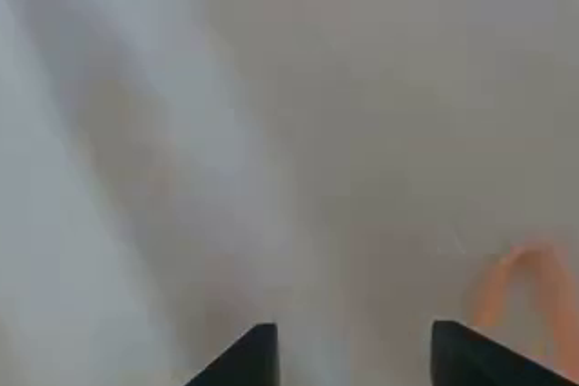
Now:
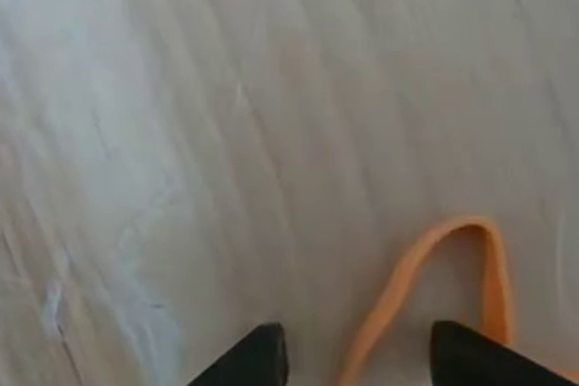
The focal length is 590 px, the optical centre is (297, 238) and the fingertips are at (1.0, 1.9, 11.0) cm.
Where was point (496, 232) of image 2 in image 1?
[552, 252]
